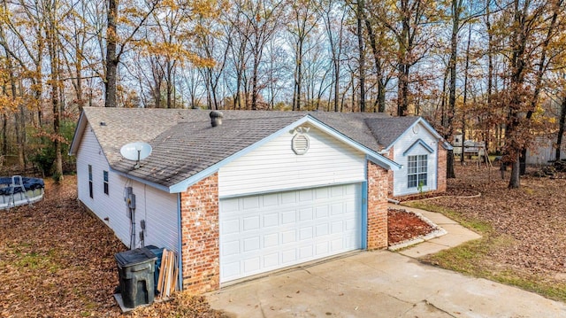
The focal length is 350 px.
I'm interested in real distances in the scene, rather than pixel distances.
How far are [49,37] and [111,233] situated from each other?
54.5 feet

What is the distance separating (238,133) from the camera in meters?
9.10

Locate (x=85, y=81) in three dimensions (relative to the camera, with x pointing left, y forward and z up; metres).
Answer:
(18.64, 32.81, 7.34)

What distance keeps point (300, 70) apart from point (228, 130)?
26.3 m

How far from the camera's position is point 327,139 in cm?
913

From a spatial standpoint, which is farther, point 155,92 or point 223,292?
point 155,92

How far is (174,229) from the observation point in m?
7.26

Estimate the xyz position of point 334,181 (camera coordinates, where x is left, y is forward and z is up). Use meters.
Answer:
(-1.39, 9.33, -0.59)

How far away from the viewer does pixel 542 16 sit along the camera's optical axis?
18.0 m

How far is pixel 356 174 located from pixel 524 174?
2176 cm

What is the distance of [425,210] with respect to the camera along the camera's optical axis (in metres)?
14.8

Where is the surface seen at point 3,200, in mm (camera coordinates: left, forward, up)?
(13033, 16250, -1942)

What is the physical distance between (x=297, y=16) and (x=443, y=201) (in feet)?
78.5

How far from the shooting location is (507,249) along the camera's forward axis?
9961 mm

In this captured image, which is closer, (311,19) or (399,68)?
(399,68)

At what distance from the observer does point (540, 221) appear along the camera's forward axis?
12.8 metres

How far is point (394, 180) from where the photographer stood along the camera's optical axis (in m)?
17.4

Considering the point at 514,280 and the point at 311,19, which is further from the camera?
the point at 311,19

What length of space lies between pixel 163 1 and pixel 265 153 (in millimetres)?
14756

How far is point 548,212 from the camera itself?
46.7ft

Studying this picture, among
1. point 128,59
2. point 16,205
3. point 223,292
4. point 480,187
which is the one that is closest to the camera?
point 223,292

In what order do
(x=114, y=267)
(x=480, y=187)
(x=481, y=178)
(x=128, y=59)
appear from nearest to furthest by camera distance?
(x=114, y=267), (x=480, y=187), (x=481, y=178), (x=128, y=59)

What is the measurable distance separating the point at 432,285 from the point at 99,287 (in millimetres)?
7303
